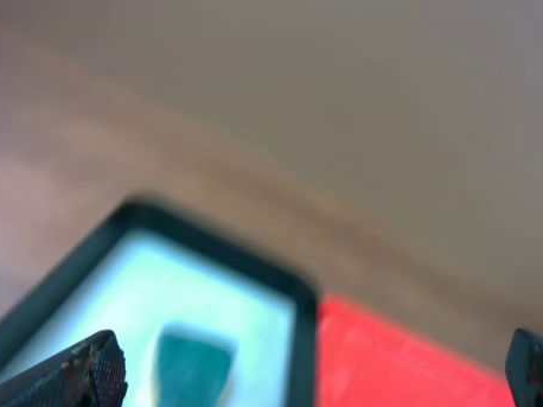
the tray at column 153, row 277 left or right of hand: left
remaining stroke from fingertips to the tray at column 153, row 277: 194 millimeters
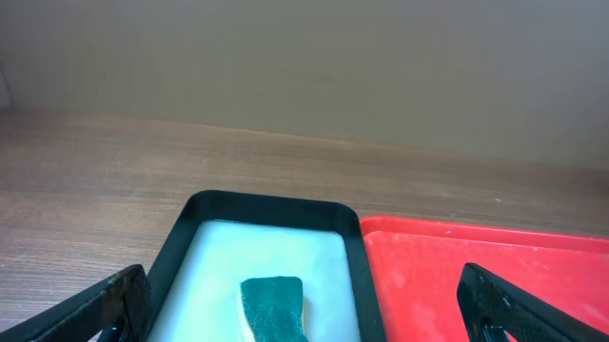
the red tray at column 555, row 264 left or right of hand: right
remaining stroke from fingertips to the green sponge at column 269, row 302: 106 millimeters
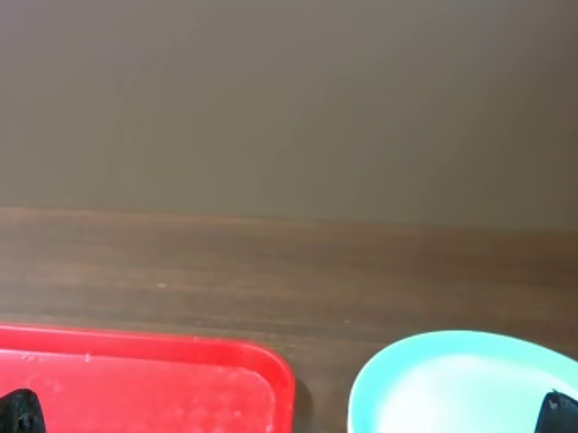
the wet aqua plate at column 449, row 389 left or right of hand: right
remaining stroke from fingertips to the red tray at column 170, row 405: 192 millimeters
